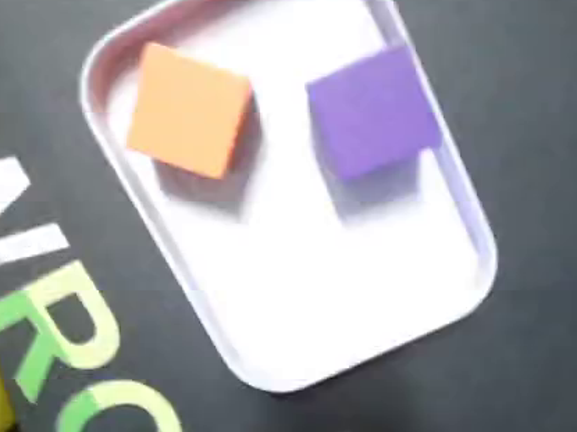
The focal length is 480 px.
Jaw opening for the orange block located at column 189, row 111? 2.4 centimeters
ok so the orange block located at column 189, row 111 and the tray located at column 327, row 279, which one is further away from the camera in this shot The tray
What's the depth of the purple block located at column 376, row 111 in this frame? 10.4 centimeters
